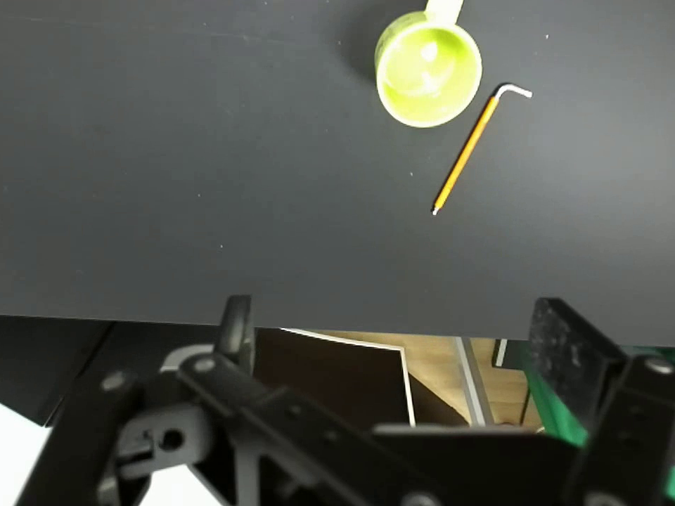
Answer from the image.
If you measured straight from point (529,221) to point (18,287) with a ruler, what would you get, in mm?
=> 679
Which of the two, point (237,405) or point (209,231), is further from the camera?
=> point (209,231)
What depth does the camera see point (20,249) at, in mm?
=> 661
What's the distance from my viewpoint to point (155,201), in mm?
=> 618
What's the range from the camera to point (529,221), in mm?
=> 619
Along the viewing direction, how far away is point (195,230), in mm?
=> 637
